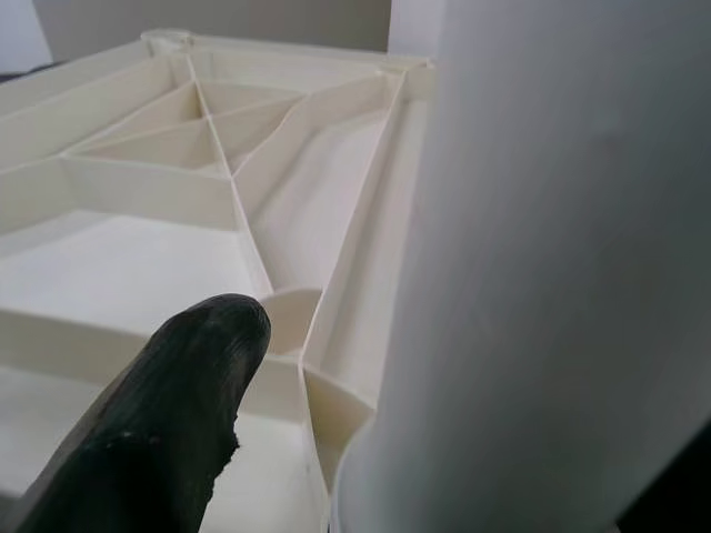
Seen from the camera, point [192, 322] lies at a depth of 3 in.
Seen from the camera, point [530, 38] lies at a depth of 3 in.
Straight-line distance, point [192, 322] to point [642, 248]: 3 in.
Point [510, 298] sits 3 in from the camera.
